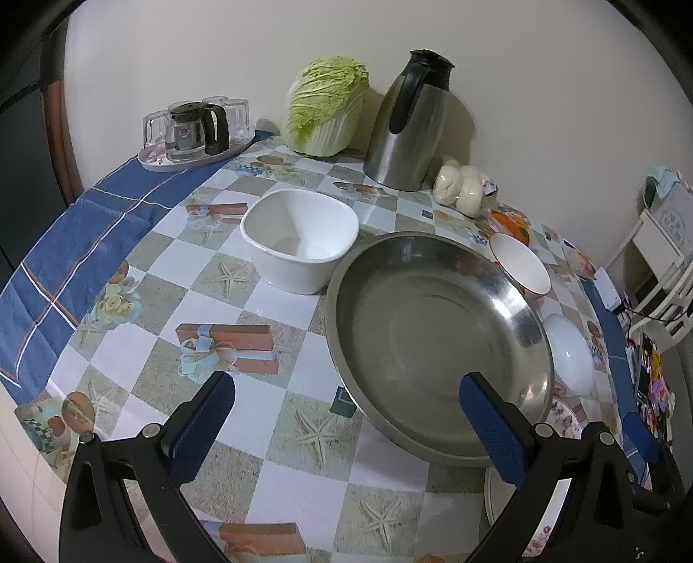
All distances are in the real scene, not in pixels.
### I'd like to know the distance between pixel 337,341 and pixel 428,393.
About 9.4 cm apart.

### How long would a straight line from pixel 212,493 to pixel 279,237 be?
Somewhere around 27.4 cm.

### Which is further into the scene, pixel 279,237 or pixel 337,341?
Looks like pixel 279,237.

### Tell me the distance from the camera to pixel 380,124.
Approximately 39.9 cm.

